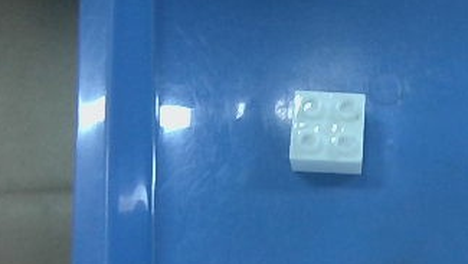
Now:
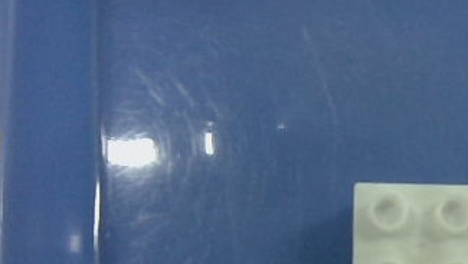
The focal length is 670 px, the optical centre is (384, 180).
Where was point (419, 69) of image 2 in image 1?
[342, 31]
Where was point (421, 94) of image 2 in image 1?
[342, 45]
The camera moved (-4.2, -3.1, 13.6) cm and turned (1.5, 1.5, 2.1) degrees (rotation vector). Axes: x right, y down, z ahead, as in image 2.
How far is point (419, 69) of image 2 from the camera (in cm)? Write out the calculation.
In image 1: (342, 31)
Lens distortion: small
With the camera's turn undone = (342, 31) rotated by (-1.5, -1.5, -2.1) degrees = (320, 51)
Parallax in x = 320 - 419 = -99 px
Pixels from centre = 320 - 384 = -64 px
Depth = (focal length × move right - pixels from centre × move ahead) / parallax = (670 × (-4.2) - (-64) × 13.6) / (-99) = (-2814 - (-870.4)) / (-99) = -1943.6 / (-99) = 19.6 cm
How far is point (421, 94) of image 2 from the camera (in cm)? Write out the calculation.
In image 1: (342, 45)
Lens distortion: small
With the camera's turn undone = (342, 45) rotated by (-1.5, -1.5, -2.1) degrees = (320, 65)
Parallax in x = 320 - 421 = -101 px
Pixels from centre = 320 - 384 = -64 px
Depth = (focal length × move right - pixels from centre × move ahead) / parallax = (670 × (-4.2) - (-64) × 13.6) / (-101) = (-2814 - (-870.4)) / (-101) = -1943.6 / (-101) = 19.2 cm
